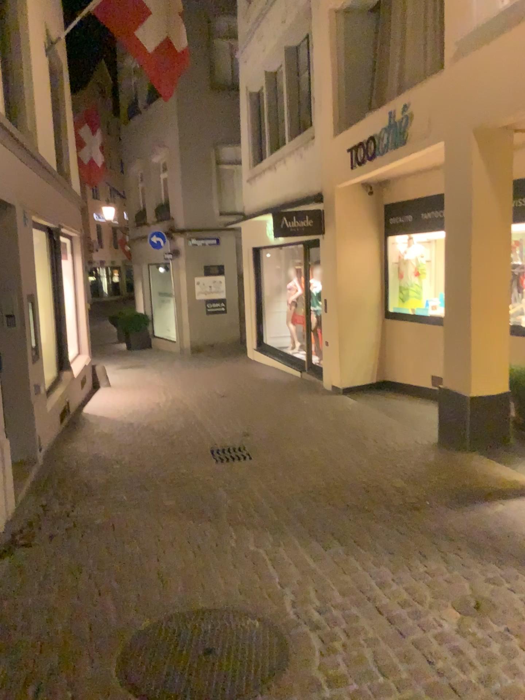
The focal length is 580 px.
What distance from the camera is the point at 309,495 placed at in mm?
4348

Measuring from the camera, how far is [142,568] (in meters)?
3.23

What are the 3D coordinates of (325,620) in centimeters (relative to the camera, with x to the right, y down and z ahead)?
(29, 127, 267)

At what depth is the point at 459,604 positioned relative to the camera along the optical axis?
8.95 ft

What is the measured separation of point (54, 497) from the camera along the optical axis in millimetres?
4398

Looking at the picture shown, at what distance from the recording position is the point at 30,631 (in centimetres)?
264

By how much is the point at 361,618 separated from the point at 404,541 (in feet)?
2.92

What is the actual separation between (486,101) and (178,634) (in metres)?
4.25

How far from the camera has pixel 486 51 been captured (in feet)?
14.4

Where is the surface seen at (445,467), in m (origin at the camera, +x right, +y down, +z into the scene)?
(1.50, 1.02, 4.73)

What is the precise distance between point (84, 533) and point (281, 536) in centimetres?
127

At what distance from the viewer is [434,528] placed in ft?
11.9

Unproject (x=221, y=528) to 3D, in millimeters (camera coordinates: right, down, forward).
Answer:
(-260, 1211, 3803)

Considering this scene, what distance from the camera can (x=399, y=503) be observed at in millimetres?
4082

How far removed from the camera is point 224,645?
2.51 meters
